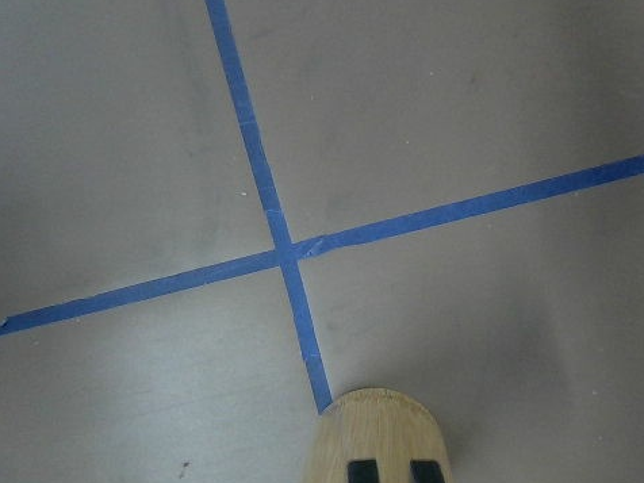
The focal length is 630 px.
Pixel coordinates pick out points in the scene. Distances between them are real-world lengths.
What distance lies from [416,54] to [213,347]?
20.1cm

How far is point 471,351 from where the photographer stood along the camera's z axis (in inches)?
14.00

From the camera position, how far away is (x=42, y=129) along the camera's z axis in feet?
1.21

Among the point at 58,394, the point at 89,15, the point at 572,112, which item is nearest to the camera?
the point at 572,112

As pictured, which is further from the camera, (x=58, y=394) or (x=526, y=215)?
(x=58, y=394)

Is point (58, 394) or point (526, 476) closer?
point (526, 476)

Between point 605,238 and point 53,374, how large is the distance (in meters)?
0.33

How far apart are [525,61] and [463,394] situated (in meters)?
0.19

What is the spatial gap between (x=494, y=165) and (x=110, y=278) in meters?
0.23

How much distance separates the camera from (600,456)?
1.160 feet

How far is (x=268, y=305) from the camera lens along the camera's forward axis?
1.199ft

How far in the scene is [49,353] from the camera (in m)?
0.38

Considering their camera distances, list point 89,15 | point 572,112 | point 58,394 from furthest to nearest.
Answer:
point 58,394
point 89,15
point 572,112

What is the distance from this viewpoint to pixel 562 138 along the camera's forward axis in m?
0.34

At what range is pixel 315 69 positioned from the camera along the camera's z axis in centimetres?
34.9

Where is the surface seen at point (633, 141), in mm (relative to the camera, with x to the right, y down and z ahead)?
(167, -54, 335)

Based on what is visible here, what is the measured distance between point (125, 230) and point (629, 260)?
0.937ft

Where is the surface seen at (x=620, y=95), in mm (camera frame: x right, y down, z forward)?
(159, -78, 333)

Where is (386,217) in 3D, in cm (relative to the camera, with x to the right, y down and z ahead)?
(3.6, -1.4, 35.3)

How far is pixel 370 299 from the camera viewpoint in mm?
359

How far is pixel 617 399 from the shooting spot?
0.35 meters

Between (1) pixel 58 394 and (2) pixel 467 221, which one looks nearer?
(2) pixel 467 221

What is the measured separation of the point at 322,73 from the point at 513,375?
0.659 feet
